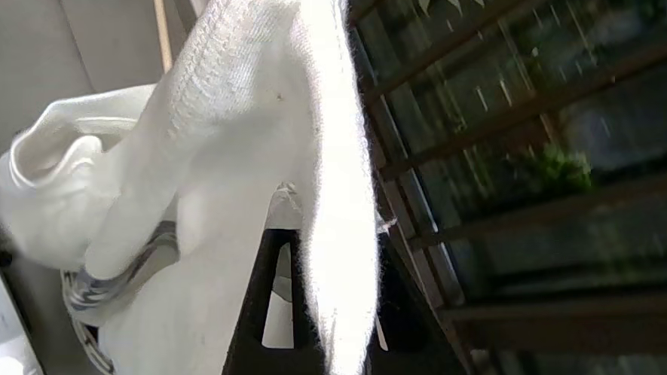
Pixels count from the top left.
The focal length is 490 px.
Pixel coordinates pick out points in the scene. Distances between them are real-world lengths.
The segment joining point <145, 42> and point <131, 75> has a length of 8.6 centimeters.
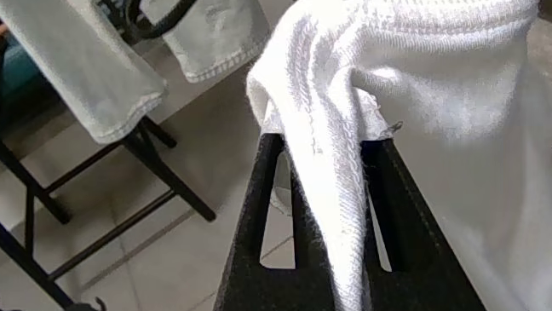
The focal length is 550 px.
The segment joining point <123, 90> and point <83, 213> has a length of 81.1 centimeters.
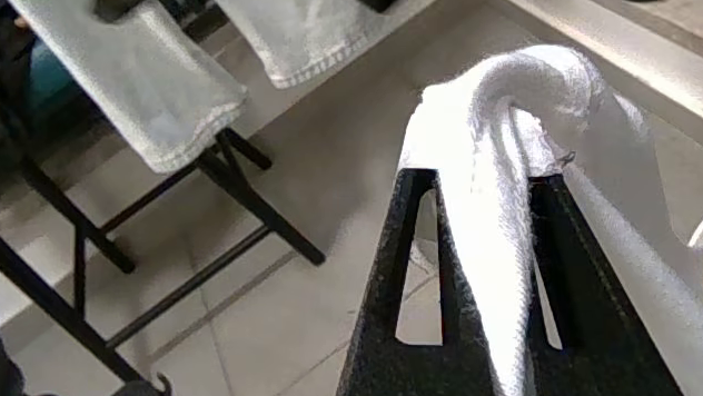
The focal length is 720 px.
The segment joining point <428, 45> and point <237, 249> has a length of 67.6 centimeters.
